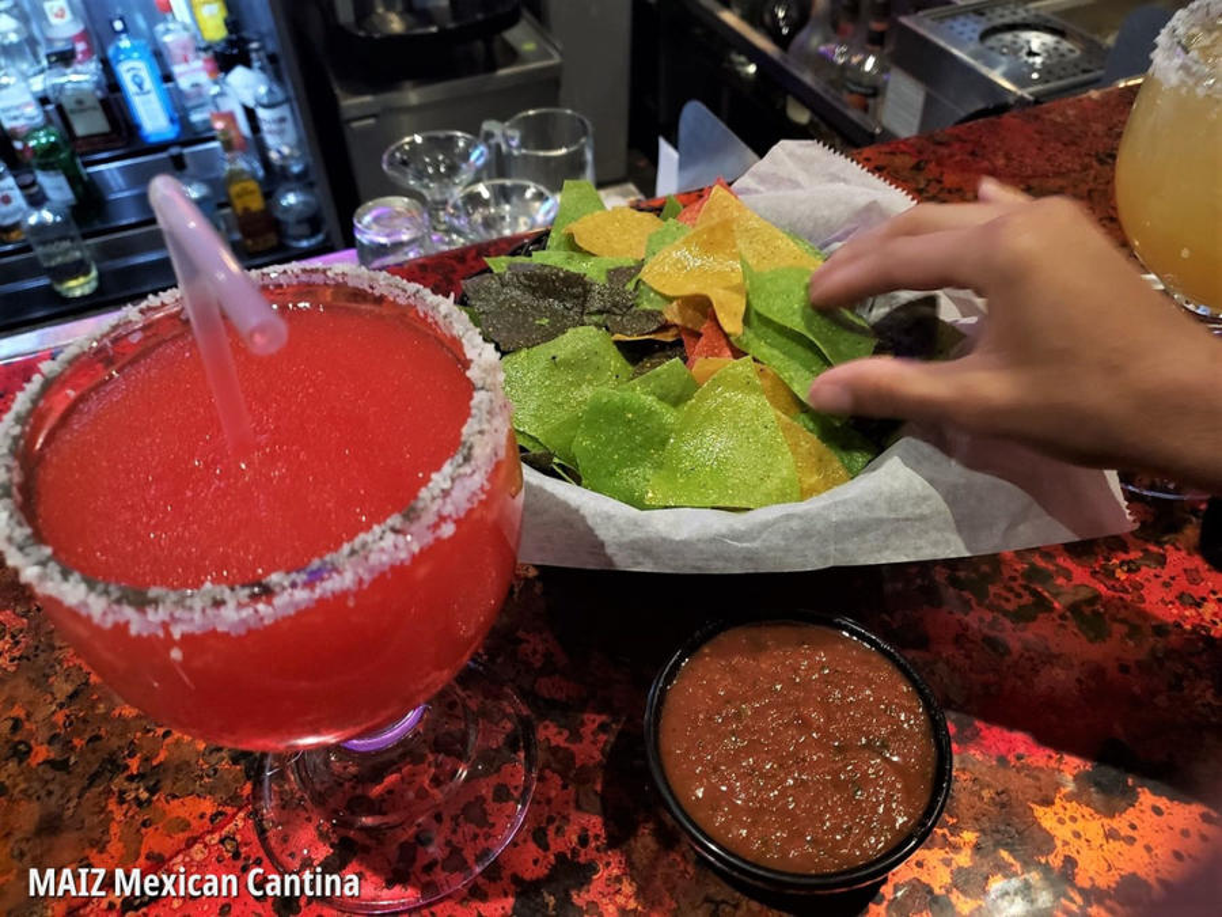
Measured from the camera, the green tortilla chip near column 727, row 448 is 22.8 in away.
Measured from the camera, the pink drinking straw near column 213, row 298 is 16.1 in away.
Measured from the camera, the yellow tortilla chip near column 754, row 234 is 27.2 in away.
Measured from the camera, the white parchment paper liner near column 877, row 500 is 21.5 in away.
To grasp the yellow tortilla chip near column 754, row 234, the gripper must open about 2.6 in.
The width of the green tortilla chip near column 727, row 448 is 2.5 in.
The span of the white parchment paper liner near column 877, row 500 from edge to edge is 9.5 in.
